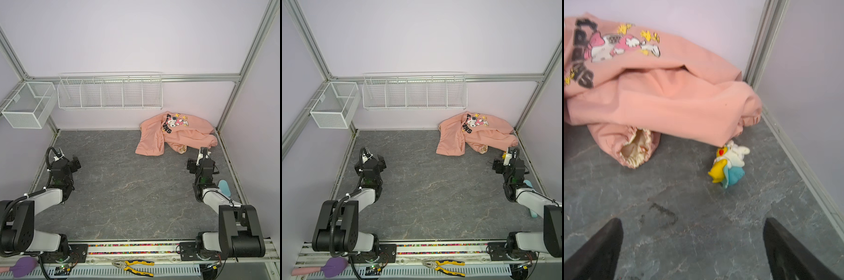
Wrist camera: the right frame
Please state the horizontal and vertical adjustment that aligns the gripper's axis with the jacket located at (648, 103).
Answer: The offset is 6.3 cm to the left and 1.3 cm up.
What is the depth gap between the gripper fingertips and the jacket located at (648, 103), along the approach direction only?
Answer: The jacket located at (648, 103): 17.8 cm.
